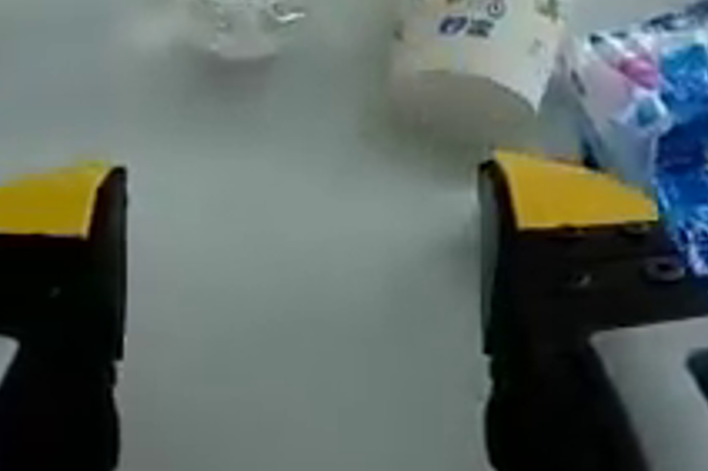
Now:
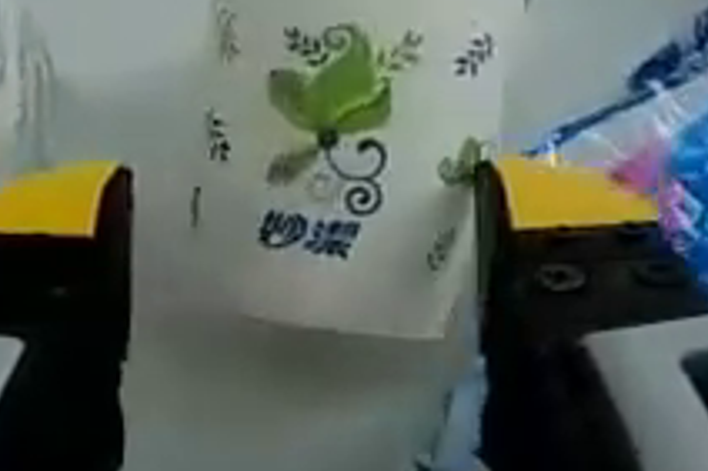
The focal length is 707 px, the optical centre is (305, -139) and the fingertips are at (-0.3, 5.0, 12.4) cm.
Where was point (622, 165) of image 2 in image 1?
[628, 63]
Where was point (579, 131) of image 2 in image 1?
[607, 39]
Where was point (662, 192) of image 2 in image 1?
[649, 82]
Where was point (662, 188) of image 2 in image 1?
[650, 80]
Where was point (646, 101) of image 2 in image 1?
[651, 33]
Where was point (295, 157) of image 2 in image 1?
out of view
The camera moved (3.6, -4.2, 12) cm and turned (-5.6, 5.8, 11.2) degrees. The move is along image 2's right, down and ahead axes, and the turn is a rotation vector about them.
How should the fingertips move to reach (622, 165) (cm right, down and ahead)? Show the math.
Same point in image 1: (628, 63)
Lens distortion: too large to triangulate
Depth ≈ 14.2 cm
Right of the camera ≈ 7.4 cm
Down from the camera ≈ 7.1 cm
Offset = (right, down, depth) − fingertips = (7.4, 7.1, 14.2) − (-0.3, 5.0, 12.4) = (7.7, 2.1, 1.8) cm
Is that point where the fingertips would close? no
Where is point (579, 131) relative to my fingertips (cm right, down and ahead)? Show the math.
Same point in image 1: (607, 39)
Lens distortion: large, but it has little effect on this depth
With the camera's turn undone = (607, 39) rotated by (5.6, -5.8, -11.2) degrees = (542, -89)
Shift in y = -89 − 131 = -220 px
Pixels from centre = -89 − (-139) = 50 px
Depth = (focal length × move down − pixels from centre × move ahead) / shift = (707 × (-4.2) − 50 × 12) / (-220) = (-2969.4 − 600) / (-220) = -3569.4 / (-220) = 16.2 cm
Right of the camera ≈ 7.0 cm
Down from the camera ≈ 6.9 cm
Offset = (right, down, depth) − fingertips = (7.0, 6.9, 16.2) − (-0.3, 5.0, 12.4) = (7.3, 1.9, 3.8) cm
Is that point where the fingertips would close? no
